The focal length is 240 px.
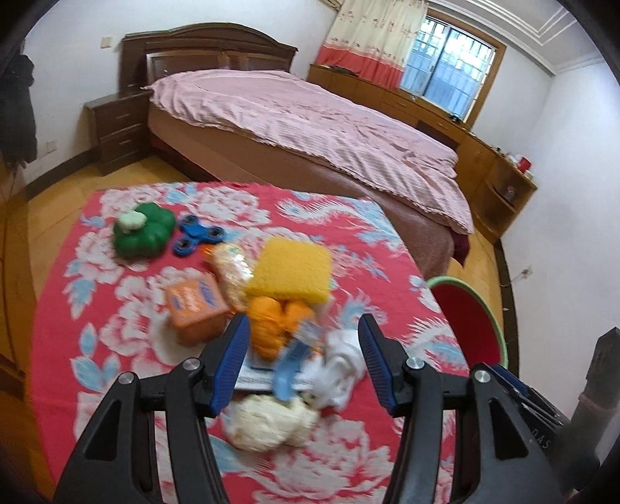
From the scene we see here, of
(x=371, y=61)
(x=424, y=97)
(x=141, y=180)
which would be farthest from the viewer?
(x=424, y=97)

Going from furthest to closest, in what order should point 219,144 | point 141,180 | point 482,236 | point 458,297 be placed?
point 482,236 → point 141,180 → point 219,144 → point 458,297

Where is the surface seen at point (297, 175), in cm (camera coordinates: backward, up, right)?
(-84.8, 30.1, -3.7)

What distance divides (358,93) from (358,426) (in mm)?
3346

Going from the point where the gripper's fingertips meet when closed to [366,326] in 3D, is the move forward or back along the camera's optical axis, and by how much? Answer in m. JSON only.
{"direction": "back", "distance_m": 0.024}

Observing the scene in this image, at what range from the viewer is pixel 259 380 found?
0.590 ft

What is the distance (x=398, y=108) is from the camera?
7.883 ft

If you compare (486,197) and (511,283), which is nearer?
(511,283)

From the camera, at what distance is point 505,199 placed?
1766mm

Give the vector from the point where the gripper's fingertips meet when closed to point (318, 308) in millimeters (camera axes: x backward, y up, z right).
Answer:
(-111, -18, 12)

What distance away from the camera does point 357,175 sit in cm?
78.0

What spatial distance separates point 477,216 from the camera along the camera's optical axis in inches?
79.86

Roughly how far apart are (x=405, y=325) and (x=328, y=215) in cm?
21.8

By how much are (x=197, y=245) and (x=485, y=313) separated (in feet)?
1.783

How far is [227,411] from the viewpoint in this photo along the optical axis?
16.9 cm

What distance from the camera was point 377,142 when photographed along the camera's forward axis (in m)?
1.063

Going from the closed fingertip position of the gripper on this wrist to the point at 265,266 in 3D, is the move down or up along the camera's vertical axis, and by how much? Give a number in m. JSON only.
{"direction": "up", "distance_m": 0.025}

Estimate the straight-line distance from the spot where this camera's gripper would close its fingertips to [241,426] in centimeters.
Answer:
10.5

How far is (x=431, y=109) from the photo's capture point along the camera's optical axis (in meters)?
2.268

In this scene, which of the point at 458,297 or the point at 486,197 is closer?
the point at 458,297

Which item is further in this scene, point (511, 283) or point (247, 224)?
point (511, 283)

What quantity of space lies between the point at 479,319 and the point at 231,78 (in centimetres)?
201.2

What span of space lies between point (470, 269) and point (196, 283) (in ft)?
6.001

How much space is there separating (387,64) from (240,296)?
3.456m

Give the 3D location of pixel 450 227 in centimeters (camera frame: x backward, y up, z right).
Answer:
(-72.2, 10.1, 50.0)

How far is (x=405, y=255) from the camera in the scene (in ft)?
1.269

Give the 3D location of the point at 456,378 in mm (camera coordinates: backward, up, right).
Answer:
(-69, -46, 56)
